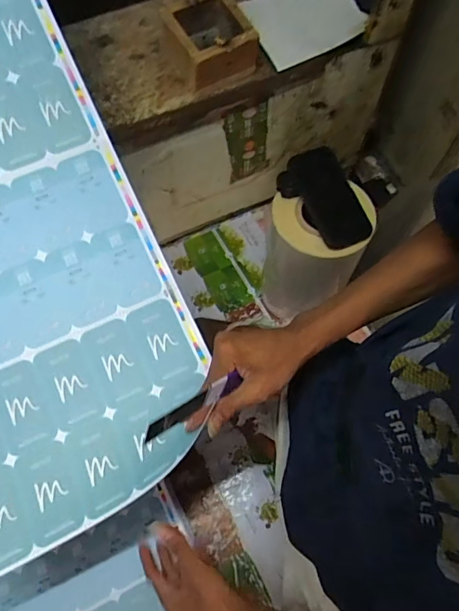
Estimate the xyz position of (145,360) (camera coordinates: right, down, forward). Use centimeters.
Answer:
(-9.5, 6.2, 51.7)

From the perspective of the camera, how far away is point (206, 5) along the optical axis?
2.494 ft

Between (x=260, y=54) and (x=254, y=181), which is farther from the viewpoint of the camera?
(x=254, y=181)

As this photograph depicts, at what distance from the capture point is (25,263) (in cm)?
51.8

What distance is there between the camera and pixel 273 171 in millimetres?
1020

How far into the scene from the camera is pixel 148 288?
1.741ft

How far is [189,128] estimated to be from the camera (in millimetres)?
824

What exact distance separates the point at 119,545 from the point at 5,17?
2.358ft

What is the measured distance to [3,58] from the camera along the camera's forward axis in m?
0.521

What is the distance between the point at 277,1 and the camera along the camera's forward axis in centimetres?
86.5

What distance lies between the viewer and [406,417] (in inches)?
14.74

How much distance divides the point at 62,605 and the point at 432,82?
1.131 meters

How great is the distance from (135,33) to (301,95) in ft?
1.064

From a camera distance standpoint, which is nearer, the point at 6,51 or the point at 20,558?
the point at 20,558

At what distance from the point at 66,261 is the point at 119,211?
0.085 metres

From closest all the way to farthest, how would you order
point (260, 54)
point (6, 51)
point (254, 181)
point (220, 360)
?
1. point (220, 360)
2. point (6, 51)
3. point (260, 54)
4. point (254, 181)

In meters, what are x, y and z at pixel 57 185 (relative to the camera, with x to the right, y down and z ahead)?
(-0.201, -0.141, 0.533)

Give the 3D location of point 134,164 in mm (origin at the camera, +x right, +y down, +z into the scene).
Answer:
(-174, -259, 837)

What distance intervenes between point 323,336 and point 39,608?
58.4 centimetres

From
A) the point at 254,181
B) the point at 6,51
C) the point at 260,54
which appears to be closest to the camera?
the point at 6,51

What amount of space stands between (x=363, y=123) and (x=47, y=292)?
0.841 metres

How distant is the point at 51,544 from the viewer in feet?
1.470

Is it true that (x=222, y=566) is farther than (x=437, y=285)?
Yes
